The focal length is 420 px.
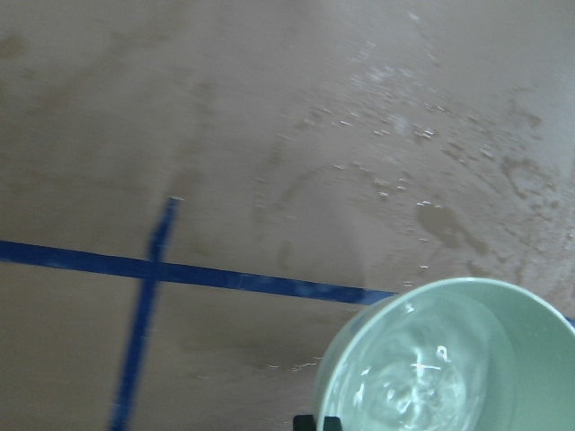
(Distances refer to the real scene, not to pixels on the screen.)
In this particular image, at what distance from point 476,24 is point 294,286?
0.756 feet

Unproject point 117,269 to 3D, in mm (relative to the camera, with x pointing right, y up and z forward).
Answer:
(-90, -27, 219)

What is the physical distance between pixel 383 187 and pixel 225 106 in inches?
4.35

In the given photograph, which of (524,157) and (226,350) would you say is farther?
(524,157)

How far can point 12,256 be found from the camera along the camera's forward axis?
0.206 metres

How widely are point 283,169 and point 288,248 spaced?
0.047 meters

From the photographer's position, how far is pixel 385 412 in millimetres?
220

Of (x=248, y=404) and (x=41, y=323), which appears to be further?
(x=248, y=404)

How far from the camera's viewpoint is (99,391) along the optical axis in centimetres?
21.3

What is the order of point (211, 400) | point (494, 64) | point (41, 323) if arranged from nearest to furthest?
point (41, 323) → point (211, 400) → point (494, 64)

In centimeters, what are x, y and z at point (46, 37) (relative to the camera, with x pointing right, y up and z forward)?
(-12.5, 9.4, 21.6)

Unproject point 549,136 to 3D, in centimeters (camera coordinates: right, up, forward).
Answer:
(19.8, 6.2, 31.6)

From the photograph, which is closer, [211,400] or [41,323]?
[41,323]

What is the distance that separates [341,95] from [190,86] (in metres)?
0.093

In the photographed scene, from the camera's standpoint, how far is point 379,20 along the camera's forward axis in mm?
276

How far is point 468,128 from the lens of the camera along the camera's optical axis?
0.293 m

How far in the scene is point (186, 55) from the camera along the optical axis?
23.6cm

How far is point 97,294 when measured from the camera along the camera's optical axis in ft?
0.708

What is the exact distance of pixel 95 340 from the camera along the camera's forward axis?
0.702 feet

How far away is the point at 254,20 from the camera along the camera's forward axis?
250mm

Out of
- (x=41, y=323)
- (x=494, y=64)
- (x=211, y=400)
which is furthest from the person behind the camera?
(x=494, y=64)

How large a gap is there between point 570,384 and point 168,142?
9.18 inches

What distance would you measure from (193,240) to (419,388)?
0.146 meters
